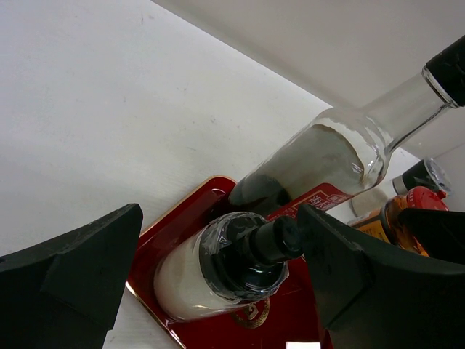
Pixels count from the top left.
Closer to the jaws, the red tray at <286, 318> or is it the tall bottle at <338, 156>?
The tall bottle.

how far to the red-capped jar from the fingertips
About 7.7 inches.

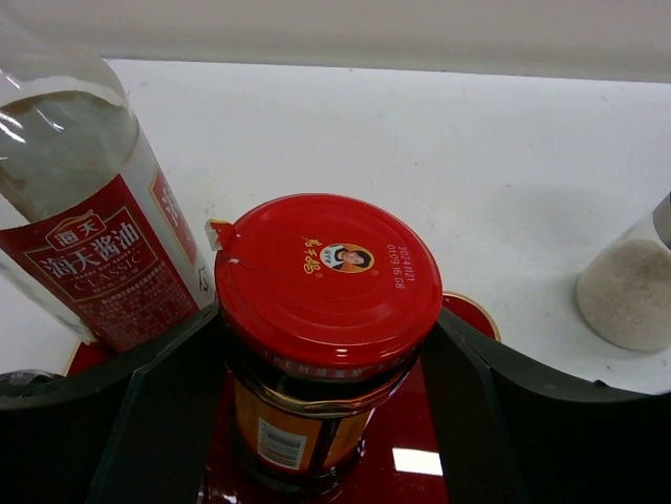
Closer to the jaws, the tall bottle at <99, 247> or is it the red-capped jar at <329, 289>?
The red-capped jar.

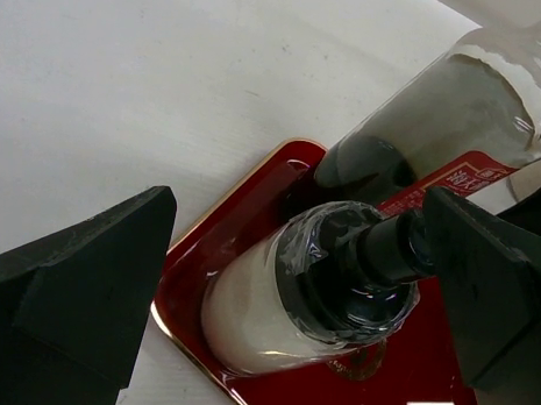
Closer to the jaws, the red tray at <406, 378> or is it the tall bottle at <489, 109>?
The tall bottle.

